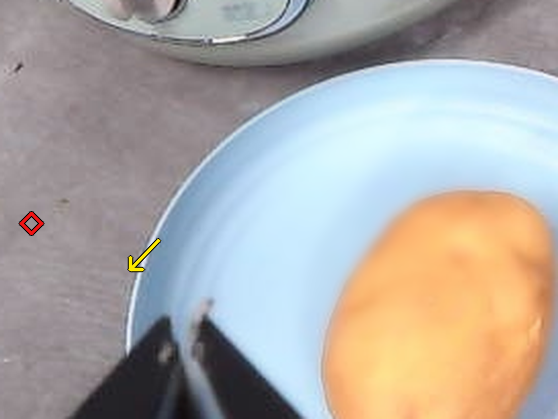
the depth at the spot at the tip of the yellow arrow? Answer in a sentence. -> The depth is 14.5 inches.
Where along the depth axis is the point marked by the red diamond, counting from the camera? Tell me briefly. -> Roughly 15.3 inches.
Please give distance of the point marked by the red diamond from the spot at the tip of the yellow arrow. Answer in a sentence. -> The distance is about 2.1 inches.
